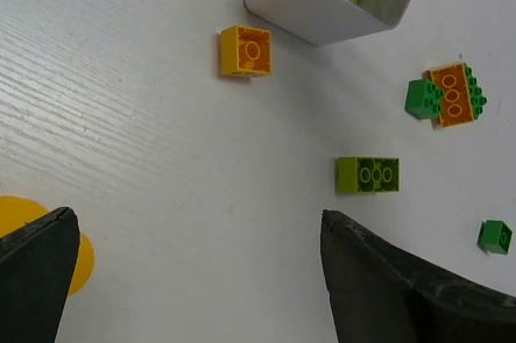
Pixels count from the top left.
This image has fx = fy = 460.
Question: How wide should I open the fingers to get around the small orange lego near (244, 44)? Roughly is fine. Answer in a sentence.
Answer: Edge to edge, the small orange lego near (244, 44) spans 37 millimeters.

